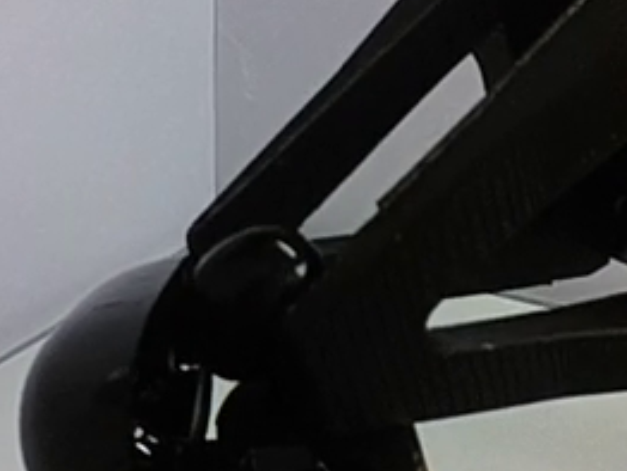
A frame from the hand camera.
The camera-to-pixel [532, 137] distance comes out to 3.5 in.
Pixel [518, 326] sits 3.9 in from the camera.
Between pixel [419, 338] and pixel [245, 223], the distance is 1.3 in.
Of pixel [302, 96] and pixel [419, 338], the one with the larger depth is pixel [302, 96].
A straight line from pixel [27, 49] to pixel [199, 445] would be 26.6 in long.
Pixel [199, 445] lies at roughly 3.4 in from the camera.
